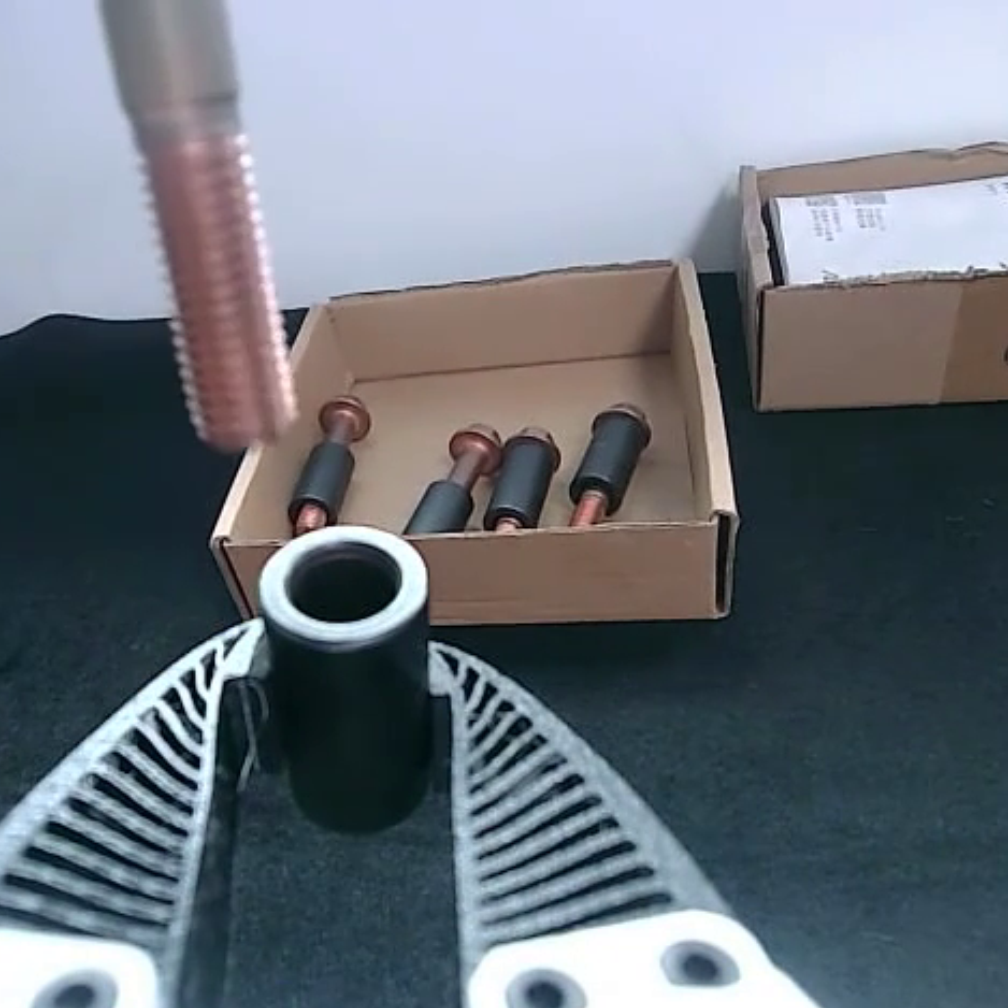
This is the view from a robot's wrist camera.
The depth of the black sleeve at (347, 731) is 12.0 centimeters.
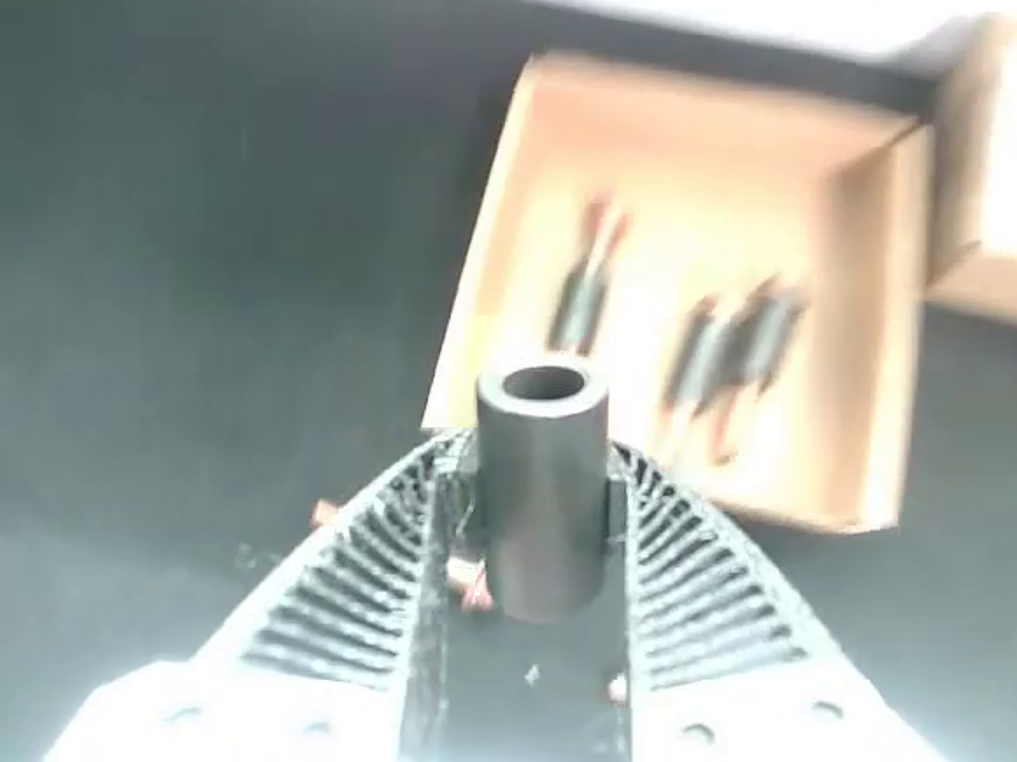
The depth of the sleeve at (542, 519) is 11.7 centimeters.
